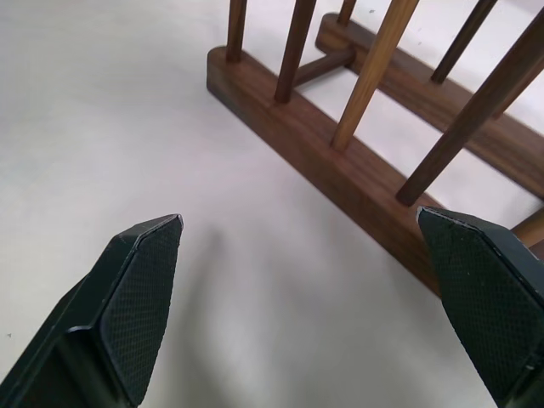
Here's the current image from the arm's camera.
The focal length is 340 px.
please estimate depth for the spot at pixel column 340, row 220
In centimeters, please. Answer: 15.2 centimeters
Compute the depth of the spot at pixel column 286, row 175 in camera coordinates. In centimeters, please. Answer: 16.3 centimeters
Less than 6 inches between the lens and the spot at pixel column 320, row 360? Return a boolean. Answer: true
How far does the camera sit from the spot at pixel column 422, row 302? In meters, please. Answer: 0.132 meters
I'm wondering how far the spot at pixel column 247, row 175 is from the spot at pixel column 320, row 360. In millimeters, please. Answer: 85 millimeters
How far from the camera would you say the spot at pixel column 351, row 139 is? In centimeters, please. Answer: 15.7 centimeters
